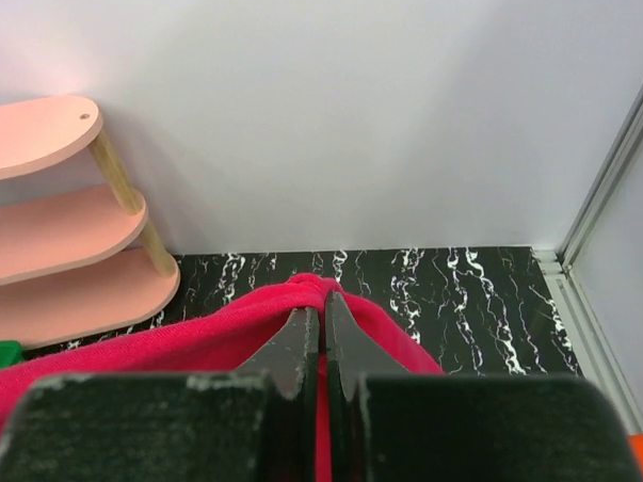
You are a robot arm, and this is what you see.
Q: quick q: the point at column 173, row 283 farther from cam than the point at column 558, row 371?
A: yes
Q: From this vantage point, how far off is the point at column 412, row 191 in millimeters?
A: 724
Q: Give me the range from the camera to the point at column 489, row 179. [millimeters]
A: 700
Q: Which has the larger distance to the camera, the point at column 53, row 336 or the point at column 245, row 74?
A: point at column 53, row 336
Q: Give an estimate of the distance between the point at column 53, row 336 and the point at column 173, row 283. [millimeters]
A: 217
Q: Please report the distance between the lens and the point at column 493, row 259. [millimeters]
A: 794
Q: How far from the point at column 558, row 371 is the point at column 412, row 191 in millimeters?
A: 367
